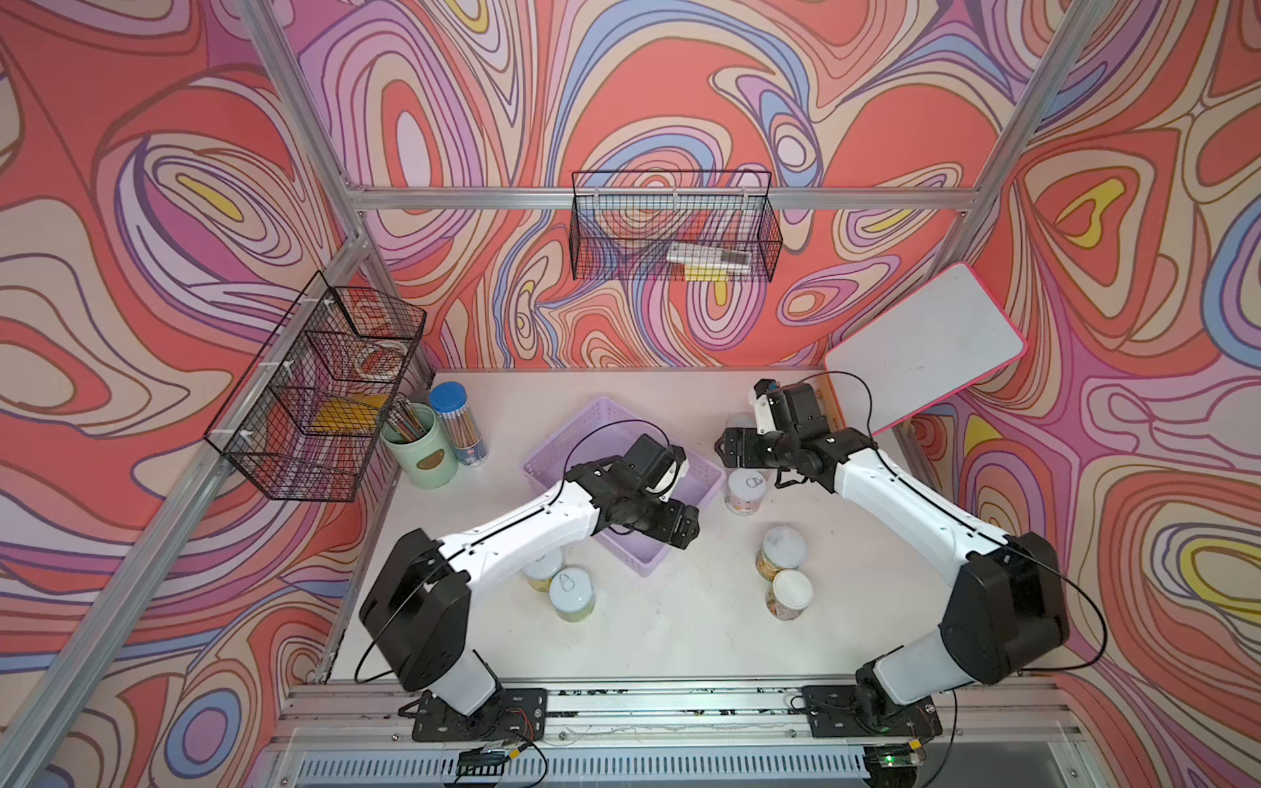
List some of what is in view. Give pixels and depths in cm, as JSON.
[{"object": "green pencil cup", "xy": [414, 436], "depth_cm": 93.9}, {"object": "blue lid pencil tube", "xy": [450, 400], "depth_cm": 90.6}]
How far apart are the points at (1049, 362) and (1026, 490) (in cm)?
22.0
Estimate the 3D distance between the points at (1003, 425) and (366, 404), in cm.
108.0
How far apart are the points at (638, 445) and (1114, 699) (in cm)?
76.7
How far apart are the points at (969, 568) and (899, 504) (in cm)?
9.7
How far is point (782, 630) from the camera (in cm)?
83.9
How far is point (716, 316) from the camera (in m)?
1.151
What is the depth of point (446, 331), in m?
1.168
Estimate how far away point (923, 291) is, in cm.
103.6
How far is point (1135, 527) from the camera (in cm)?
64.5
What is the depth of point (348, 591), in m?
0.929
